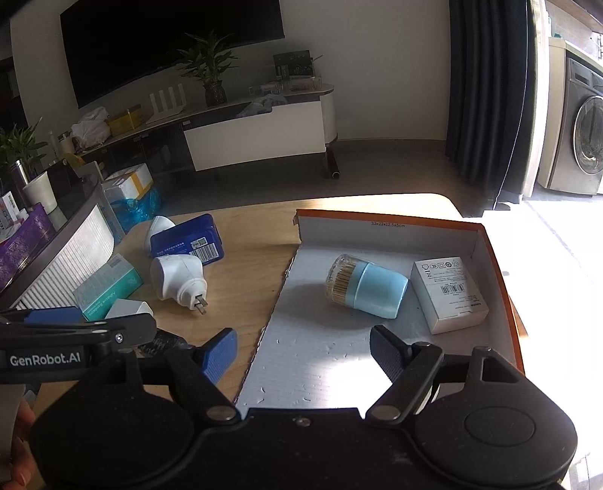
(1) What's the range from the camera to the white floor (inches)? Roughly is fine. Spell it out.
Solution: Ten inches
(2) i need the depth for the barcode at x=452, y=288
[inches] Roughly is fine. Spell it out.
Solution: Ten inches
